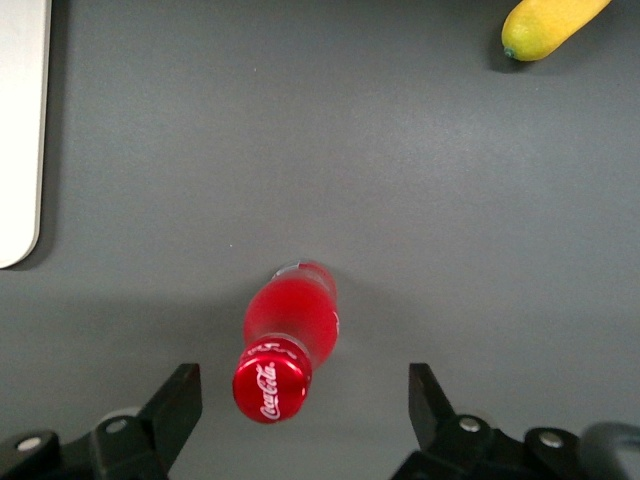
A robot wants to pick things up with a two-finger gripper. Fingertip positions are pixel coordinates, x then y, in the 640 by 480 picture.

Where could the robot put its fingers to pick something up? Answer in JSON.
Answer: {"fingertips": [[221, 339], [336, 370]]}

